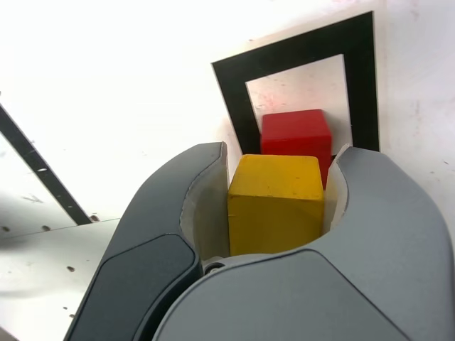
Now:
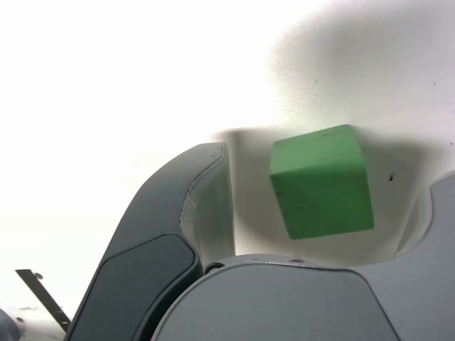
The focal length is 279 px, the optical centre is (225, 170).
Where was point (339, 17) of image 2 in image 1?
out of view
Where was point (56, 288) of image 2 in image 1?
[20, 107]
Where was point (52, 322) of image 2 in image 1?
[26, 173]
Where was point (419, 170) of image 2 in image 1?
out of view
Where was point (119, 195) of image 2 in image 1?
out of view
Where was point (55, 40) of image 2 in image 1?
out of view
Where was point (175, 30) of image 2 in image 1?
out of view
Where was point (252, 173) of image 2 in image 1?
out of view
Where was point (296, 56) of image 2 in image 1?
out of view
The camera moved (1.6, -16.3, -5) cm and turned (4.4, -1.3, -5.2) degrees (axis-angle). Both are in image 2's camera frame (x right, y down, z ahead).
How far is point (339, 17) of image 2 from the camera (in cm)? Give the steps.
Match in image 1: out of view, so can't triangulate
Depth by eye ~ 12.4 cm
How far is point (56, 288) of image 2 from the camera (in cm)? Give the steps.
Match in image 1: (20, 107)
Lens distortion: small
Without the rotation = (20, 107) rotated by (-4.4, 1.3, 5.2) degrees = (38, 113)
Parallax in y = 113 - 288 = -175 px
Pixels from centre = 113 - 170 = -57 px
Depth = (focal length * move down - pixels from centre * move ahead) / parallax = (279 * (-16.3) - (-57) * (-5)) / (-175) = (-4547.7 - 285) / (-175) = -4832.7 / (-175) = 27.6 cm
